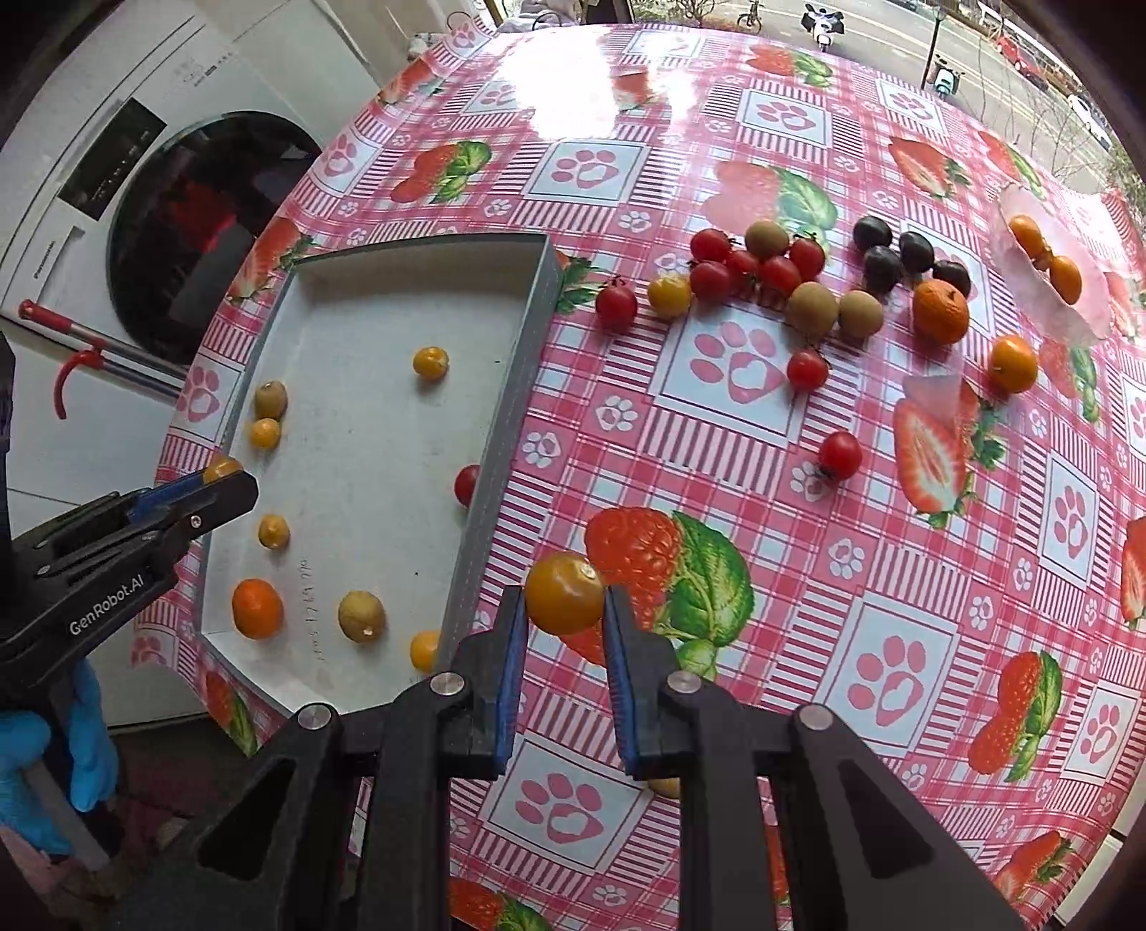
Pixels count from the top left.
For a two-finger grasp, how wide is the yellow-orange tomato at 563,583? Round it. Answer in a sentence.
The yellow-orange tomato at 563,583 has a width of 2 centimeters.
Which object has the greater depth, the orange at 256,606 or the yellow-orange tomato at 563,583? Answer in a sentence.
Of the two, the orange at 256,606 and the yellow-orange tomato at 563,583, the farther is the orange.
Identify the one closer to the camera: the yellow fruit at 423,648 or the tray at 376,444. Answer in a sentence.
Comparing the yellow fruit at 423,648 and the tray at 376,444, the smaller distance from the camera belongs to the yellow fruit.
